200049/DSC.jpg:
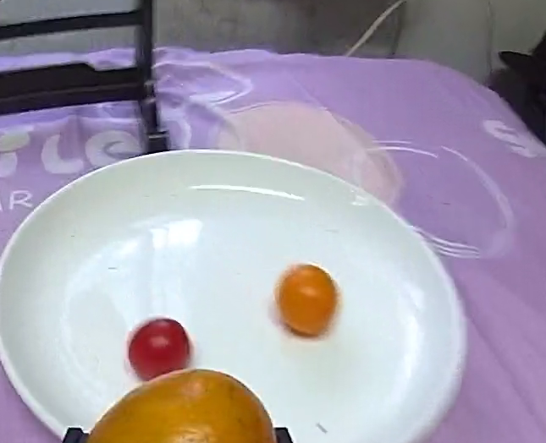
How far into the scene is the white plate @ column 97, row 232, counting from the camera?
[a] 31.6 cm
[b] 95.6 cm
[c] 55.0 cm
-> [a] 31.6 cm
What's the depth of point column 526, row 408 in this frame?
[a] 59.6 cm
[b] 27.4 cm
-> [b] 27.4 cm
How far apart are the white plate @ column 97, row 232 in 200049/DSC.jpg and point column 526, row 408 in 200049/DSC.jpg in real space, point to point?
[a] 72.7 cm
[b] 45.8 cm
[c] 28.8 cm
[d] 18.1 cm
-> [c] 28.8 cm
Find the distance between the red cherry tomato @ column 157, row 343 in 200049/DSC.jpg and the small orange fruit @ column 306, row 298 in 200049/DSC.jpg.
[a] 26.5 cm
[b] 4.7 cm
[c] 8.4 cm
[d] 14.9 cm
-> [c] 8.4 cm
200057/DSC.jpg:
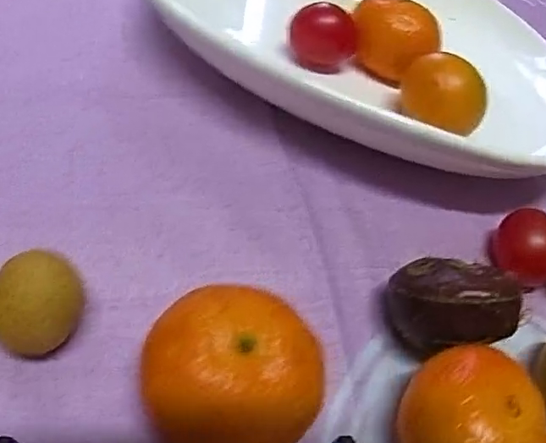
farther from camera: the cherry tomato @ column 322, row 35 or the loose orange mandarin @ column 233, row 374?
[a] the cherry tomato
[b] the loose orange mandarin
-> [a] the cherry tomato
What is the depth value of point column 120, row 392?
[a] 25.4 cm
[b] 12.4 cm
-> [b] 12.4 cm
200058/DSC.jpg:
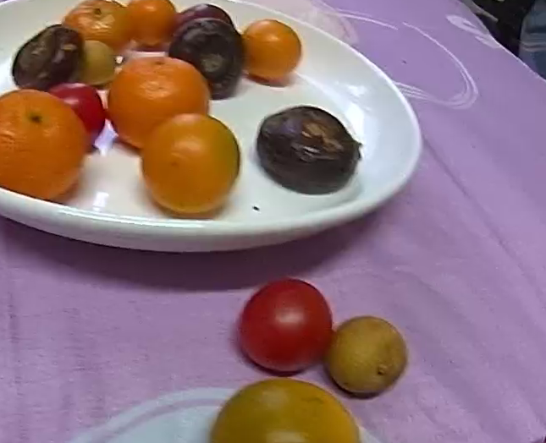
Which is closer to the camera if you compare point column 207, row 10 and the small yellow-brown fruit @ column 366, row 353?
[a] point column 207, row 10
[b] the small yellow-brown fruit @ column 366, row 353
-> [b] the small yellow-brown fruit @ column 366, row 353
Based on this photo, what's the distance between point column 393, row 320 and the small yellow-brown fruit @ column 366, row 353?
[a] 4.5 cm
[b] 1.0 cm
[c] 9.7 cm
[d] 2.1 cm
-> [a] 4.5 cm
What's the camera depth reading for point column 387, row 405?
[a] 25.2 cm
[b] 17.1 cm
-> [b] 17.1 cm
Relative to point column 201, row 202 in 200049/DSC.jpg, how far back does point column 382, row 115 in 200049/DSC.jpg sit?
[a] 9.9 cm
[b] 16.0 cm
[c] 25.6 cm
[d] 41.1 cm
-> [b] 16.0 cm
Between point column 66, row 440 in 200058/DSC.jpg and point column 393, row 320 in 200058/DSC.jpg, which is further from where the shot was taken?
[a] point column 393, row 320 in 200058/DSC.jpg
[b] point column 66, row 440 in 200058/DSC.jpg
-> [a] point column 393, row 320 in 200058/DSC.jpg
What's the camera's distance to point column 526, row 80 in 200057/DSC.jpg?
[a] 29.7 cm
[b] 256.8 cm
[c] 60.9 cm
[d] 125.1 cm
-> [a] 29.7 cm
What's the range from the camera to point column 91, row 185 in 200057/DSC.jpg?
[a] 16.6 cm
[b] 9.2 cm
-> [a] 16.6 cm
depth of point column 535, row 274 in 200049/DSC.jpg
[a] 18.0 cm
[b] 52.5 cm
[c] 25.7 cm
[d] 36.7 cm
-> [d] 36.7 cm
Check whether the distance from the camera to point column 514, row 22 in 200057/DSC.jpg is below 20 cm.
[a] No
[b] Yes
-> [a] No
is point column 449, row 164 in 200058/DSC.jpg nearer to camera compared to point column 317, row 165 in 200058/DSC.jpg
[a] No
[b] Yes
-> [a] No
